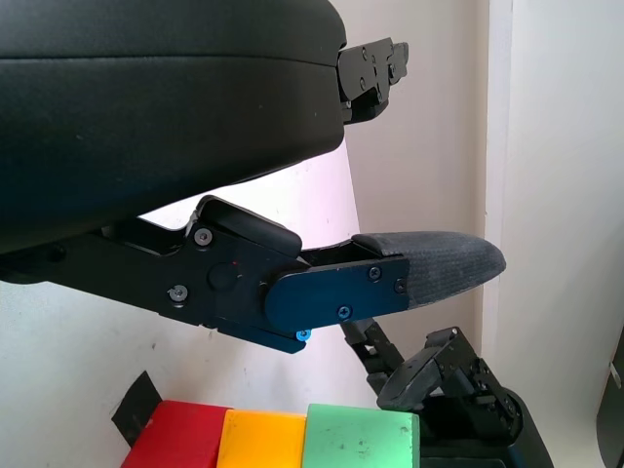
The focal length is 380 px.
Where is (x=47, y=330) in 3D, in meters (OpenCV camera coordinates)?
(-0.094, 0.035, 0.135)

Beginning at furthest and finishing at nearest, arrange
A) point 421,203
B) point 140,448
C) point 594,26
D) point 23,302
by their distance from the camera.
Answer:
point 421,203 > point 594,26 > point 140,448 > point 23,302

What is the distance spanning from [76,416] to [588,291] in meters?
0.674

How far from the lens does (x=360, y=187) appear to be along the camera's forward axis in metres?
0.598

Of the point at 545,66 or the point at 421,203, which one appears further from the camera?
the point at 421,203

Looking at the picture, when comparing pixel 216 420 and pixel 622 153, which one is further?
pixel 622 153

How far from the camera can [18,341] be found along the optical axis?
0.126 meters

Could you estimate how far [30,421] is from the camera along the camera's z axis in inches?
5.04

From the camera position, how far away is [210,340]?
22.9cm

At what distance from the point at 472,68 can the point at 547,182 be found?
0.189 m

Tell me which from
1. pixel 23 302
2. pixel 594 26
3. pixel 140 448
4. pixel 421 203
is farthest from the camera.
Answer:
pixel 421 203

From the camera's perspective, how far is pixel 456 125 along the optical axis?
518 mm

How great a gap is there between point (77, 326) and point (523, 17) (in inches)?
21.09

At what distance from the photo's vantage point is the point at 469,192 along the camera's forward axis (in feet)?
1.827

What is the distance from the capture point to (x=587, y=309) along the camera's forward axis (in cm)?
59.5

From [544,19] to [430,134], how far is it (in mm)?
177

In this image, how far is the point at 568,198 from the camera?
20.65 inches

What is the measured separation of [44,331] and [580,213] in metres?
0.618

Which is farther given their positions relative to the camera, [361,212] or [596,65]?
[361,212]

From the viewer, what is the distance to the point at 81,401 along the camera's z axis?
0.477 ft

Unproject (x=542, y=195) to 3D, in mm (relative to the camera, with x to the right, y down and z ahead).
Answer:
(324, -51, 532)

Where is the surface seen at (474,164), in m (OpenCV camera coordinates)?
(0.229, -0.095, 0.536)

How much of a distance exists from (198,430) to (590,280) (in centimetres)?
62.2
